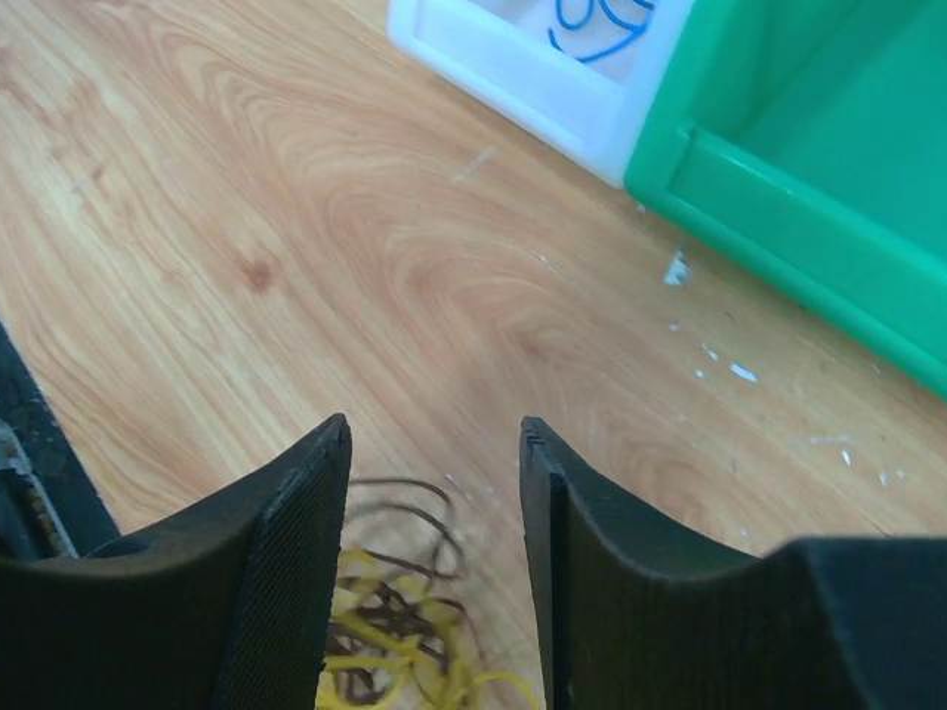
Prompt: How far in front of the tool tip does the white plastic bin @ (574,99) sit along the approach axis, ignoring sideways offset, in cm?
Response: approx. 11.6 centimetres

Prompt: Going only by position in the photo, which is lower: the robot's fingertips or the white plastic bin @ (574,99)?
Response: the robot's fingertips

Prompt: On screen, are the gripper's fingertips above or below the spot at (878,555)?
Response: above

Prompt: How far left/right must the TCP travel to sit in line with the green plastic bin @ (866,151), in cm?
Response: right 14.2 centimetres

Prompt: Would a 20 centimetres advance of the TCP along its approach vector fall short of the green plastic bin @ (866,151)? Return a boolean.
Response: false

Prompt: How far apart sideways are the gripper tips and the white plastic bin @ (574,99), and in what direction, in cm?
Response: right 4.3 centimetres

